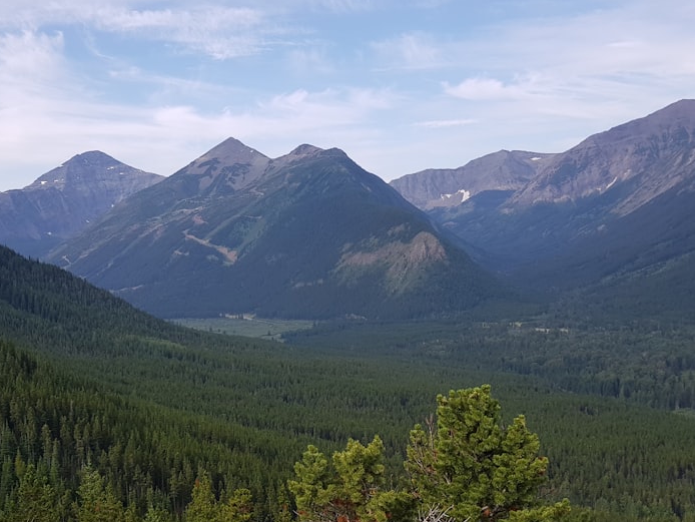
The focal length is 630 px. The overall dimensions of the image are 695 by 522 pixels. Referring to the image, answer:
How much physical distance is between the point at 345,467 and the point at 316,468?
860 cm

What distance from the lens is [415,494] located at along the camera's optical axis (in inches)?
913

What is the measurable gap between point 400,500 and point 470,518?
2.51 metres

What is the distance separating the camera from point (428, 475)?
81.9ft

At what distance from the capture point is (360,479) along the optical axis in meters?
26.4

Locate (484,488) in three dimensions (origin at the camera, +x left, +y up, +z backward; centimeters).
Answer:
(-486, -824, -2236)

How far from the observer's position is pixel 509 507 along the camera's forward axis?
22.6m

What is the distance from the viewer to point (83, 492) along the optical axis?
6295cm

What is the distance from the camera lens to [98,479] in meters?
63.4

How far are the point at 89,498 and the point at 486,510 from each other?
43095 millimetres

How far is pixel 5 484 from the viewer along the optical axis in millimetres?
70252

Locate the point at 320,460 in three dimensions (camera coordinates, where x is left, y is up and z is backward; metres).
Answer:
(1.55, -11.56, -35.11)

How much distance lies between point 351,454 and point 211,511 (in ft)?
102

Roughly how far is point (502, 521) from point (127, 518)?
137ft

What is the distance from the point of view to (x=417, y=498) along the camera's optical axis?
23.3m

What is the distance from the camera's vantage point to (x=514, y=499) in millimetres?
22405

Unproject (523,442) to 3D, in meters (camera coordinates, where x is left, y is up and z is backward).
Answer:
(-6.53, -6.90, -23.63)
